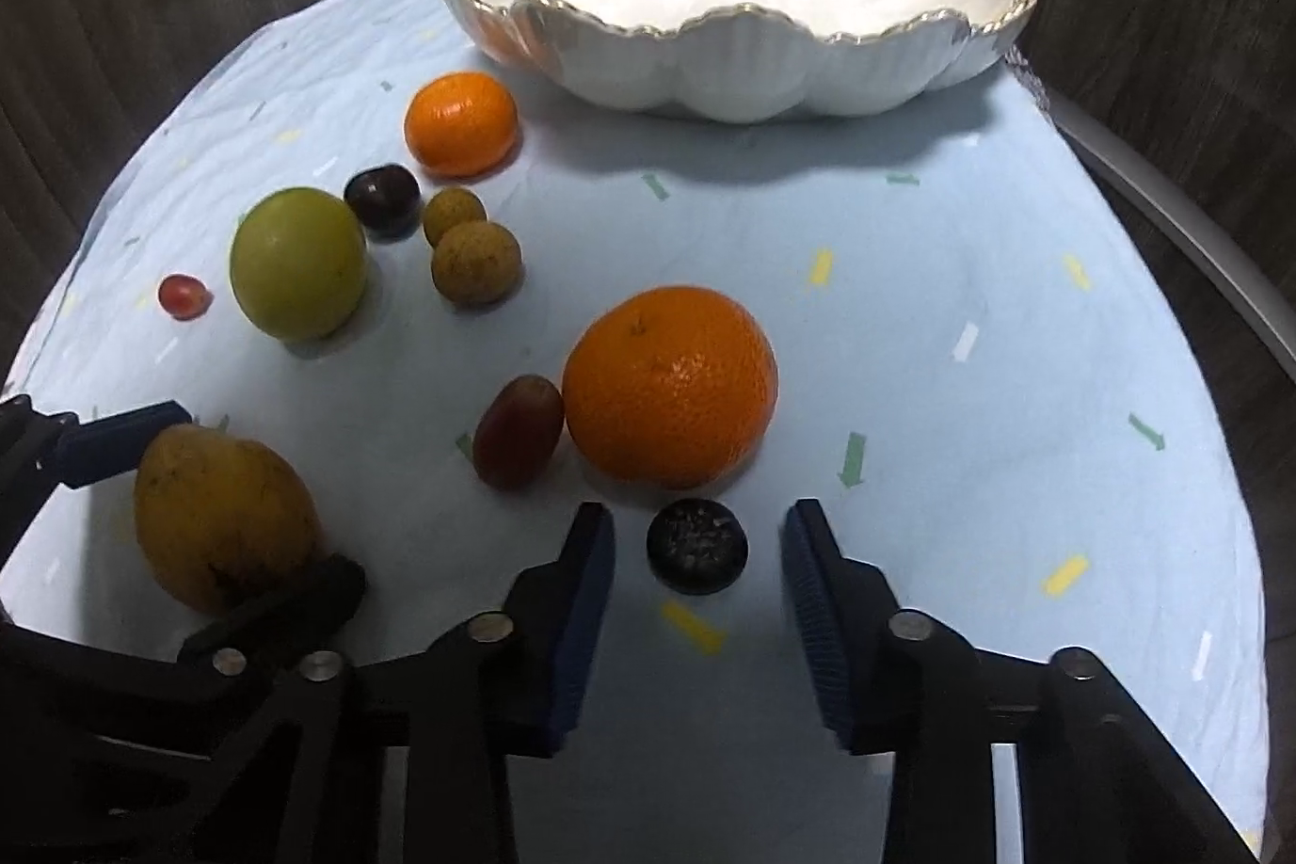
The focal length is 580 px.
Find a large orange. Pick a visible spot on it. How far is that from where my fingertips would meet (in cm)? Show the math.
Where the fingertips would meet: at (701, 523), depth ≈ 12.9 cm
Large orange: at (670, 381), depth ≈ 11.0 cm
Ahead = object depth - fingertip depth = 11.0 - 12.9 = -1.9 cm
Right of the fingertips ≈ -0.6 cm
Down from the fingertips ≈ -3.3 cm
Distance = sqrt(ahead^2 + right^2 + down^2) = sqrt((-1.9)^2 + (-0.6)^2 + (-3.3)^2) = 3.9 cm
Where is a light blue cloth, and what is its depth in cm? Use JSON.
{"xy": [1005, 462], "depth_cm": 13.4}
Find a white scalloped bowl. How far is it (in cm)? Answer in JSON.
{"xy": [791, 37], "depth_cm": 14.2}
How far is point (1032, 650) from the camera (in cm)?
10.6
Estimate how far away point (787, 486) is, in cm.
13.4
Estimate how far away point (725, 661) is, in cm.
11.0
